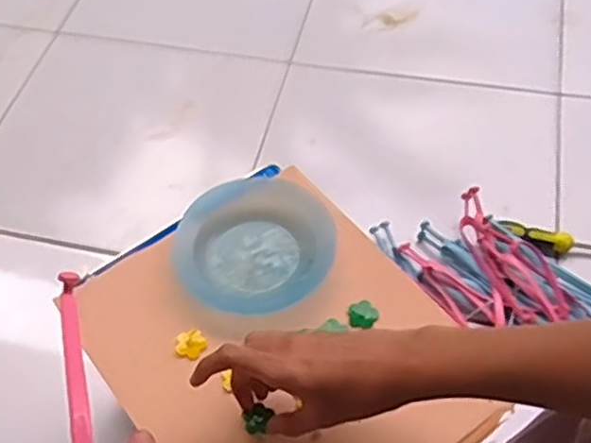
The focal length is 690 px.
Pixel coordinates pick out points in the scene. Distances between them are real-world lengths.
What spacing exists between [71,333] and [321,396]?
15.5cm

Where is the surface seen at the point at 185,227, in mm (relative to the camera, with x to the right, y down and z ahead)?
(-90, 5, 560)

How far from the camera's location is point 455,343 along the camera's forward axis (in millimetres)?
397

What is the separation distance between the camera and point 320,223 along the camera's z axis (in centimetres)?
56.4

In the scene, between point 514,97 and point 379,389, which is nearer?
point 379,389

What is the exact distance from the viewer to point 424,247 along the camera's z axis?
84.7cm

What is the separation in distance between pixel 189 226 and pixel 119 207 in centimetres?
37.0

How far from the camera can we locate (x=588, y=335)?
1.180 ft

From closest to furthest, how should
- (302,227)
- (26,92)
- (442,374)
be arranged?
1. (442,374)
2. (302,227)
3. (26,92)

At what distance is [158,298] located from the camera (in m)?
0.541

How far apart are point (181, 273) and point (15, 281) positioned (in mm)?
414

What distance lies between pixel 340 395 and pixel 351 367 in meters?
0.019

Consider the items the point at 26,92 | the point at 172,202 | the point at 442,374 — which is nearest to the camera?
the point at 442,374

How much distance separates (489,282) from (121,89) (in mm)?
612

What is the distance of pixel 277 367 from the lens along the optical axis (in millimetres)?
418

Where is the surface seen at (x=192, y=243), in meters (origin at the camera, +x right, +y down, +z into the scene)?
(-0.084, 0.018, 0.555)

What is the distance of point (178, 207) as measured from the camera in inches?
34.36

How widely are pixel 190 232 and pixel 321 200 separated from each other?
11.5cm

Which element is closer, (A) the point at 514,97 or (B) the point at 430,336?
(B) the point at 430,336

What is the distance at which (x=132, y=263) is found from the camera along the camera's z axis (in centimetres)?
54.9

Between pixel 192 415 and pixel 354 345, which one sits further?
pixel 192 415

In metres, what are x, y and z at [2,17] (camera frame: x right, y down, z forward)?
(-0.491, -0.341, 1.141)

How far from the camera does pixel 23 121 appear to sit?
0.984 m
